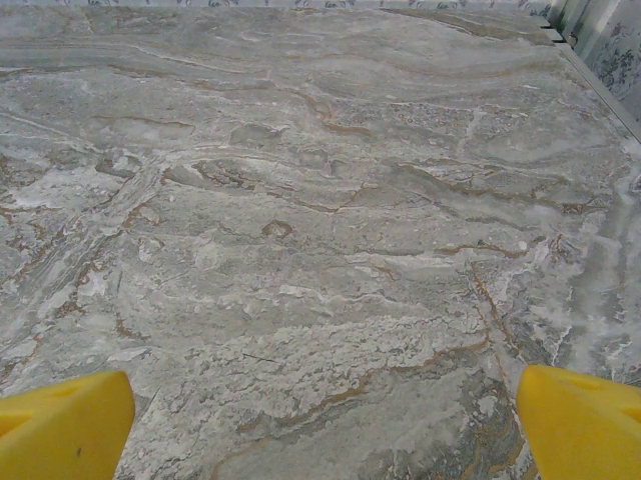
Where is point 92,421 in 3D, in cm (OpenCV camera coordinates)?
(-4.7, 3.7, 7.9)

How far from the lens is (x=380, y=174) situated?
0.735 ft

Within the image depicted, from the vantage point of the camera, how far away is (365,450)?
0.453ft

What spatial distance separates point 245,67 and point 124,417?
263mm

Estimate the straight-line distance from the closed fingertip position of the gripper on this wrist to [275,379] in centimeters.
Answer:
6.4

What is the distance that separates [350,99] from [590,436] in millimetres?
240

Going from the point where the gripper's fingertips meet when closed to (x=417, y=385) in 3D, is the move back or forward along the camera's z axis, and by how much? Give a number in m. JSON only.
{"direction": "forward", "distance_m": 0.059}

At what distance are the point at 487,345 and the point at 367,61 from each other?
23.3 cm

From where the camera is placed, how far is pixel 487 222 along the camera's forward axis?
205mm

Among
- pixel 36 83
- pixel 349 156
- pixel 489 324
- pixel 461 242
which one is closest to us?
pixel 489 324

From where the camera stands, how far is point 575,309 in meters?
0.175

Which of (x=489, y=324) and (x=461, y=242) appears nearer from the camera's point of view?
(x=489, y=324)

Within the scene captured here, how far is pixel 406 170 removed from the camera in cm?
22.7

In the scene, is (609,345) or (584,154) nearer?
(609,345)

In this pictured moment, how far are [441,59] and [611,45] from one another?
20.8 cm

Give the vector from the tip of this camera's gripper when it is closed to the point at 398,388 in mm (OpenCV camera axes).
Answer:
(28, 22, 58)

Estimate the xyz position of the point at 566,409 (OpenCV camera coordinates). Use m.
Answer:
(0.049, 0.034, 0.078)

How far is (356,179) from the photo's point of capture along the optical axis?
0.221 meters

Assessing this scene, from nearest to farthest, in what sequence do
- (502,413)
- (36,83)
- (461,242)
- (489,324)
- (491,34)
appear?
(502,413) < (489,324) < (461,242) < (36,83) < (491,34)

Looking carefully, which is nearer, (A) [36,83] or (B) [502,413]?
(B) [502,413]

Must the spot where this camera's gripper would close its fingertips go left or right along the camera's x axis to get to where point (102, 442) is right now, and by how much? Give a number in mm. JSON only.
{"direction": "left", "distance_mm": 48}

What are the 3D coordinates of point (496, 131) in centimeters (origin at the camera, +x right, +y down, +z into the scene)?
(11.4, -7.1, 25.4)

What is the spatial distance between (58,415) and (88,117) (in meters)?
0.233

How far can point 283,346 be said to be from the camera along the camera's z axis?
0.160 metres

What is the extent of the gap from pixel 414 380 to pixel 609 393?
0.085 meters

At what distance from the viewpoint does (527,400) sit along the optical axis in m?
0.092

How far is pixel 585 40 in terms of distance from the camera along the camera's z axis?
40.8 centimetres
